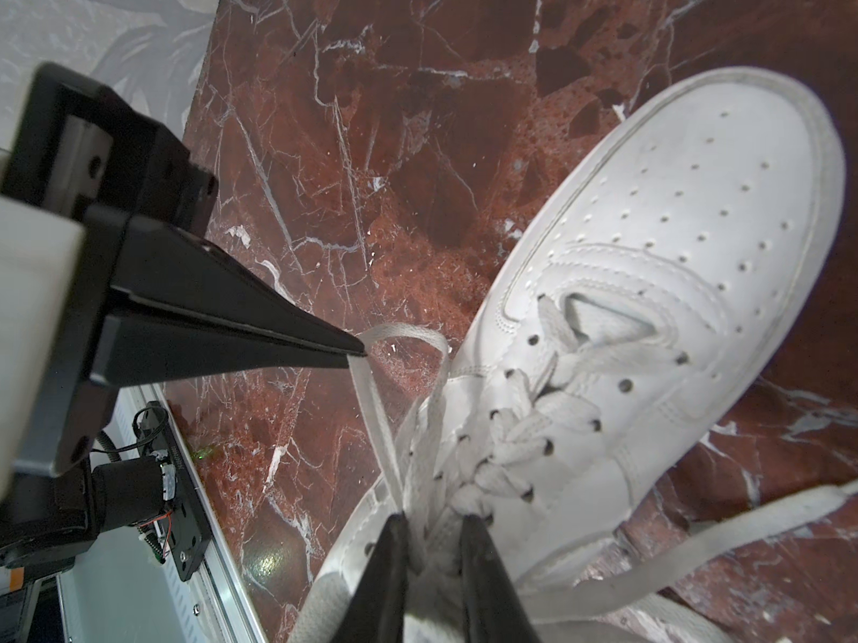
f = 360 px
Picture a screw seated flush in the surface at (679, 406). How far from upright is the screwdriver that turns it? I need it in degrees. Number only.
54
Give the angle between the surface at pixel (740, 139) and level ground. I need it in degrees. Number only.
15
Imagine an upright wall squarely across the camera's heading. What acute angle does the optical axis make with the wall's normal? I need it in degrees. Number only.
54
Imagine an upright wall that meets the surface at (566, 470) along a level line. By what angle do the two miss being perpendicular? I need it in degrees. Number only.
41
